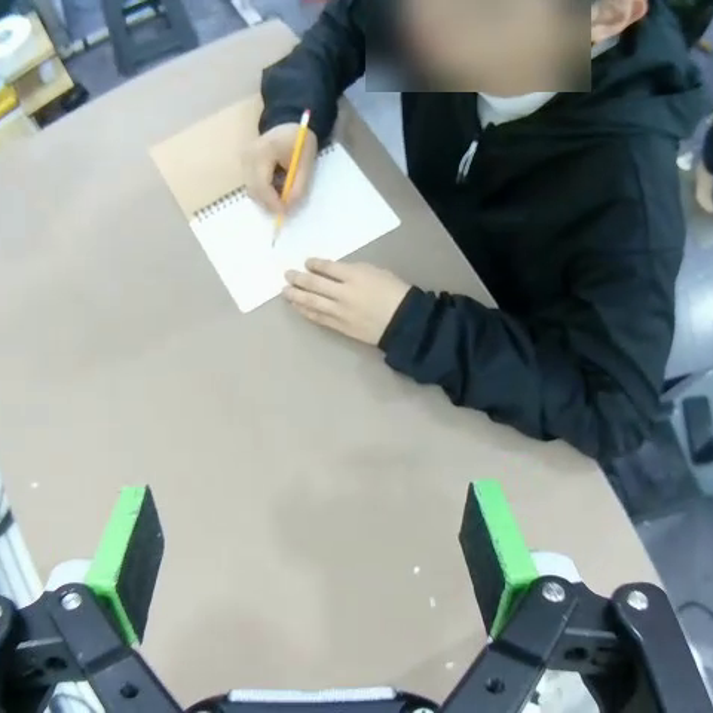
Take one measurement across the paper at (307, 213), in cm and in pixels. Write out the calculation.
True size: about 20.9 cm
Opposite edges: (214, 268), (367, 180)
Size in pixels = sqrt((367 - 214)^2 + (268 - 180)^2) = 177 px
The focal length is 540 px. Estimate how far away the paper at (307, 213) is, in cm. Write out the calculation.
Depth = focal length * true size / size in pixels = 540 * 20.9 / 177 = 63.8 cm
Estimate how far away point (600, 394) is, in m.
0.48
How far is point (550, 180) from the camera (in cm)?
47.1
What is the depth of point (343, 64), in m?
0.63
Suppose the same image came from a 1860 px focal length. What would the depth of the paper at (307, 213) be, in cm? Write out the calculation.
Depth = focal length * true size / size in pixels = 1860 * 20.9 / 177 = 219.6 cm
